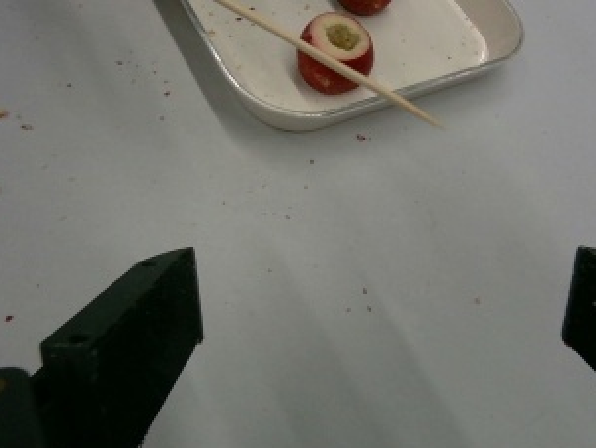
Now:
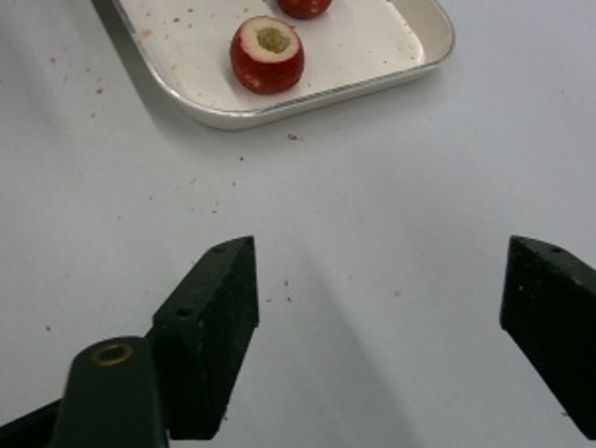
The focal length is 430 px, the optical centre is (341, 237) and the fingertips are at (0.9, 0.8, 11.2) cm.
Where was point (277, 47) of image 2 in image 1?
[345, 44]
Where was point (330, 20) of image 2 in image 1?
[391, 16]
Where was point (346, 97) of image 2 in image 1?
[413, 96]
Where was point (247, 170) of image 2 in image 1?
[318, 174]
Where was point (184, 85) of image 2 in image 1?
[251, 86]
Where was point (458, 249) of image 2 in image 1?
[536, 254]
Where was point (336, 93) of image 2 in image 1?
[408, 92]
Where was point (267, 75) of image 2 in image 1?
[337, 74]
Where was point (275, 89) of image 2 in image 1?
[343, 89]
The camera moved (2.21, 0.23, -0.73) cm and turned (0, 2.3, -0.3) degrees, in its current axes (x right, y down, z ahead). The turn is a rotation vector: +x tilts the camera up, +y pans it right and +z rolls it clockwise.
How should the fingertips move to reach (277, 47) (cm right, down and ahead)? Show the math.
In image 1: (345, 44)
Lens distortion: small
Corrected for the turn = (345, 44) rotated by (0, -2.3, 0.3) degrees = (329, 44)
Parallax in x = 329 - 277 = 52 px
Pixels from centre = 329 - 341 = -12 px
Depth = (focal length * move right - pixels from centre * move ahead) / parallax = (430 * 2.21 - (-12) * (-0.73)) / 52 = (950.3 - 8.76) / 52 = 941.54 / 52 = 18.1 cm
Right of the camera = (x - centre x) * depth / focal length = (277 - 341) * 18.1 / 430 = -2.7 cm
Down from the camera = (y - centre y) * depth / focal length = (47 - 237) * 18.1 / 430 = -8.0 cm
From the fingertips = (right, down, depth) - fingertips = (-2.7, -8.0, 18.1) - (0.9, 0.8, 11.2) = (-3.6, -8.8, 6.9) cm
Between the fingers? no
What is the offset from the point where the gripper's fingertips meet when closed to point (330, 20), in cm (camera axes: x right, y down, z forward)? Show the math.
In image 1: (391, 16)
Lens distortion: small
Corrected for the turn = (391, 16) rotated by (0, -2.3, 0.3) degrees = (375, 17)
Parallax in x = 375 - 330 = 45 px
Pixels from centre = 375 - 341 = 34 px
Depth = (focal length * move right - pixels from centre * move ahead) / parallax = (430 * 2.21 - 34 * (-0.73)) / 45 = (950.3 - (-24.82)) / 45 = 975.12 / 45 = 21.7 cm
Right of the camera ≈ -0.6 cm
Down from the camera ≈ -11.1 cm
From the fingertips = (right, down, depth) - fingertips = (-0.6, -11.1, 21.7) - (0.9, 0.8, 11.2) = (-1.5, -11.9, 10.5) cm
Between the fingers? no
